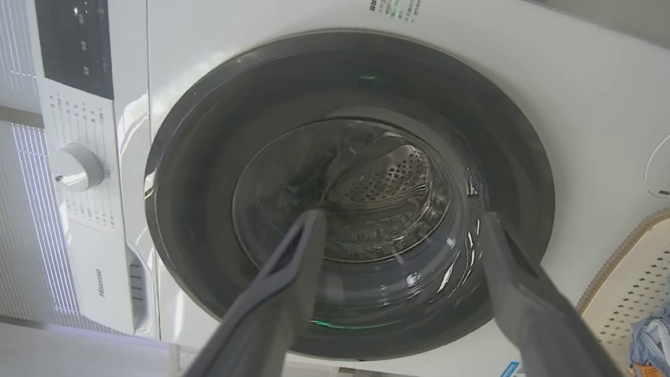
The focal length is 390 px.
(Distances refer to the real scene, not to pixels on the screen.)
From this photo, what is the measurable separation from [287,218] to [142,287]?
235mm

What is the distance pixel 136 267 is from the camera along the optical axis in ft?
1.899

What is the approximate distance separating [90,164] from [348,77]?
32.1 cm

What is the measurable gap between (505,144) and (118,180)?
1.462 feet

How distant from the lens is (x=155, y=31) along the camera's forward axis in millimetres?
403

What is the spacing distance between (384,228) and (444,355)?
0.246 meters

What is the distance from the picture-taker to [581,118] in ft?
1.321

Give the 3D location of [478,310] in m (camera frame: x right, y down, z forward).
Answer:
(0.198, 0.170, 0.523)

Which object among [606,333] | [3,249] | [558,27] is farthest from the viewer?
[3,249]

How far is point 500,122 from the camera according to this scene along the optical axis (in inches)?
14.93

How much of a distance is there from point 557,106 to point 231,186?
0.375 meters

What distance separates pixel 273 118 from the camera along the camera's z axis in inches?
16.45

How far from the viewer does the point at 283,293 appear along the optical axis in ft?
0.275

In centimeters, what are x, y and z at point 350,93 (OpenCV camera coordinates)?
(1.5, -9.4, 39.3)

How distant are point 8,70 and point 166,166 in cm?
153.0

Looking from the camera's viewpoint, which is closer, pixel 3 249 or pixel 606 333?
pixel 606 333

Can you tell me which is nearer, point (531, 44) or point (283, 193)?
point (531, 44)

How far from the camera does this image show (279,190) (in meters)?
0.518

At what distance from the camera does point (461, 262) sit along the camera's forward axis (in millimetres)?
512

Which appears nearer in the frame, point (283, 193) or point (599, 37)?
point (599, 37)

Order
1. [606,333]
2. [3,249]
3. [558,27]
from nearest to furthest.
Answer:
[558,27] < [606,333] < [3,249]

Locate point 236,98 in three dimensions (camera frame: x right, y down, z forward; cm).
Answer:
(-9.3, -8.6, 39.4)

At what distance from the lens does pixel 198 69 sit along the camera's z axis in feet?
1.367
